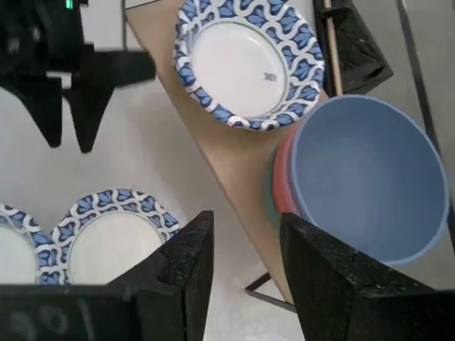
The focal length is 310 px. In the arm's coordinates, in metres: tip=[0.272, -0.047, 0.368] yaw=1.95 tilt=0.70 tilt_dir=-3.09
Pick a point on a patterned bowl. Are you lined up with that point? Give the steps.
Patterned bowl: at (246, 55)
Going straight down, the gripper lands at: (162, 255)
Error right in the picture ≈ 0.077 m
Error up in the picture ≈ 0.240 m
Picture right, in the arm's axes = (cos(yaw), sin(yaw)) = (cos(1.95), sin(1.95)) = (-0.370, 0.929)
Picture up, in the arm's axes = (-sin(yaw), cos(yaw)) = (-0.929, -0.370)
Move = error right × picture right + error up × picture up = 0.077 × (-0.370, 0.929) + 0.240 × (-0.929, -0.370) = (-0.251, -0.017) m
New position = tip + move = (0.272, -0.047) + (-0.251, -0.017) = (0.021, -0.064) m
Distance to move = √((-0.251)² + (-0.017)²) = 0.252 m
Lined up (within 0.02 m)? 0.252 ≥ 0.02, so no
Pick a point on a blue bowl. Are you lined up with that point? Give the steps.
Blue bowl: at (369, 180)
Going straight down, the gripper lands at: (162, 255)
Error right in the picture ≈ 0.184 m
Error up in the picture ≈ 0.069 m
Picture right, in the arm's axes = (cos(yaw), sin(yaw)) = (cos(1.95), sin(1.95)) = (-0.370, 0.929)
Picture up, in the arm's axes = (-sin(yaw), cos(yaw)) = (-0.929, -0.370)
Move = error right × picture right + error up × picture up = 0.184 × (-0.370, 0.929) + 0.069 × (-0.929, -0.370) = (-0.132, 0.145) m
New position = tip + move = (0.272, -0.047) + (-0.132, 0.145) = (0.140, 0.098) m
Distance to move = √((-0.132)² + 0.145²) = 0.196 m
Lined up (within 0.02 m)? 0.196 ≥ 0.02, so no
